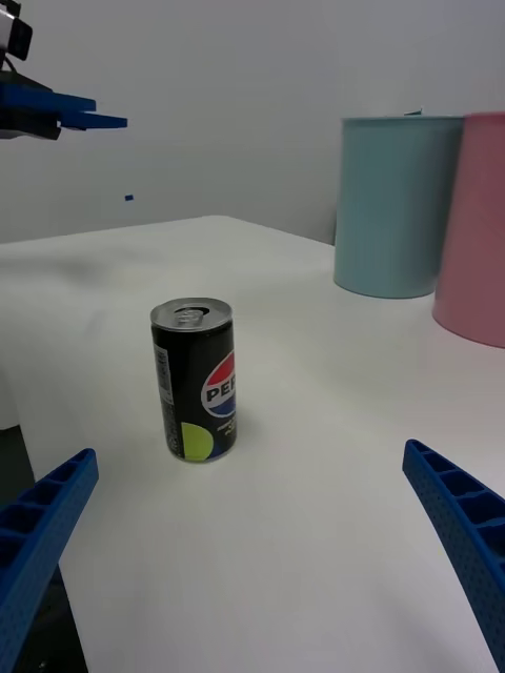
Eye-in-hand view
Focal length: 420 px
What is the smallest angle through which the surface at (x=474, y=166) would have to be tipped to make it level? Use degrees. approx. 90°
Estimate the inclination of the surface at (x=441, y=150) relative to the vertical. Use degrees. approx. 5°
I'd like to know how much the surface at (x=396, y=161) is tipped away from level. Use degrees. approx. 86°
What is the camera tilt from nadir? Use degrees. approx. 64°
